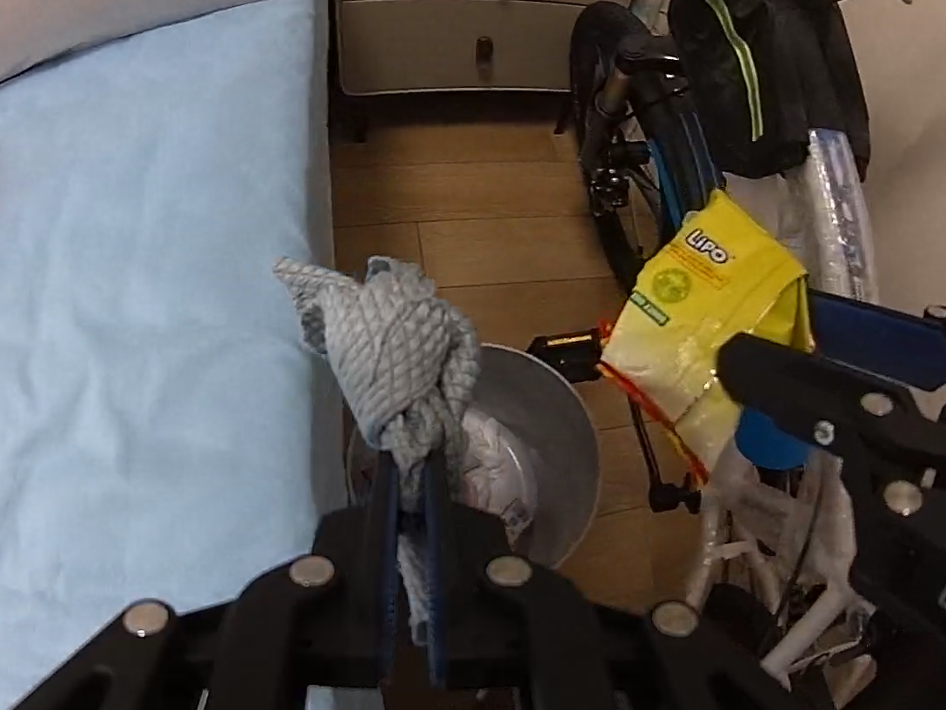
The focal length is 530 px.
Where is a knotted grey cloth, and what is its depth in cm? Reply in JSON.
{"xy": [400, 352], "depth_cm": 11.9}
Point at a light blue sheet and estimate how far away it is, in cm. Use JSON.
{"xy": [105, 419], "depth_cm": 23.0}
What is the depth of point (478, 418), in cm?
71.3
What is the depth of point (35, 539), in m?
0.20
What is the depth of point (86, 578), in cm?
20.0
